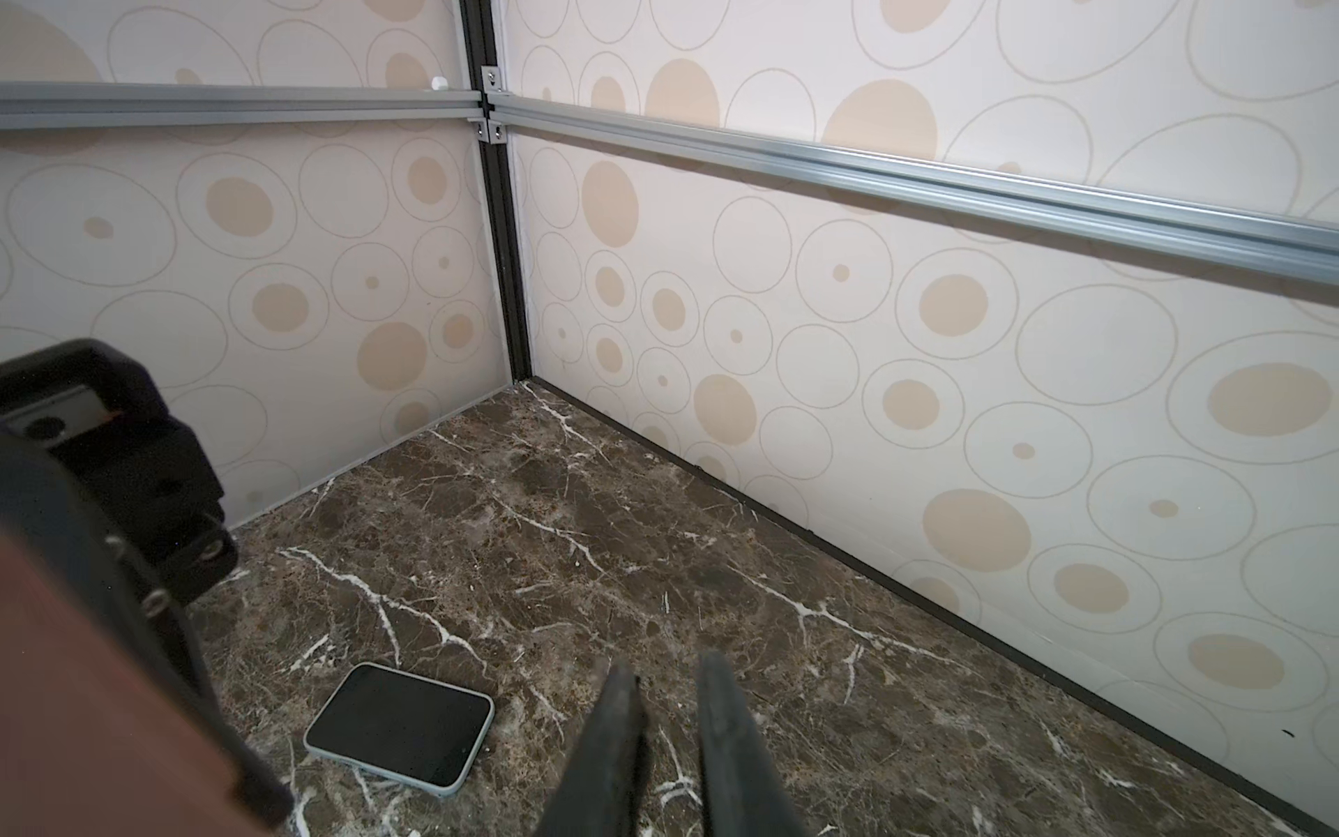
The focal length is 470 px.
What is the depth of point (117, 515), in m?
0.116
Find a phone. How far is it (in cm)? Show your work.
Pixel: (402, 725)
Endpoints: (327, 700), (478, 750)
Apparent size = sqrt((478 - 327)**2 + (750 - 700)**2) = 159 px
Real size ~ 15.2 cm
Distance from the camera = focal length * real size / apparent size = 470 * 15.2 / 159 = 44.9 cm
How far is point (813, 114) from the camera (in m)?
0.460
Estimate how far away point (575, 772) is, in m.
0.065
